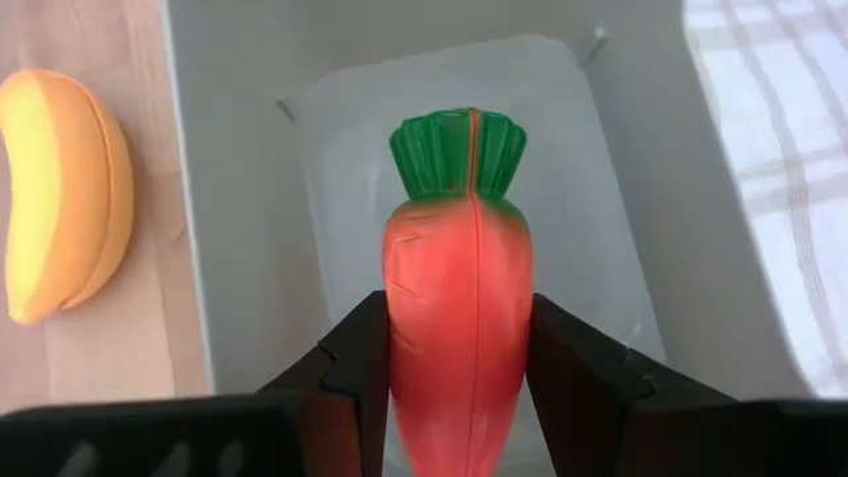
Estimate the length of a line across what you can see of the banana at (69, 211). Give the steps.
Physical size: about 8.8 cm
Edges: (65, 76), (72, 308)
Apparent size = sqrt((72 - 65)^2 + (308 - 76)^2) = 232 px
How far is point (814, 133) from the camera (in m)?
0.15
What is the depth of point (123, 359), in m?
0.16
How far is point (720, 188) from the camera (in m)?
0.12
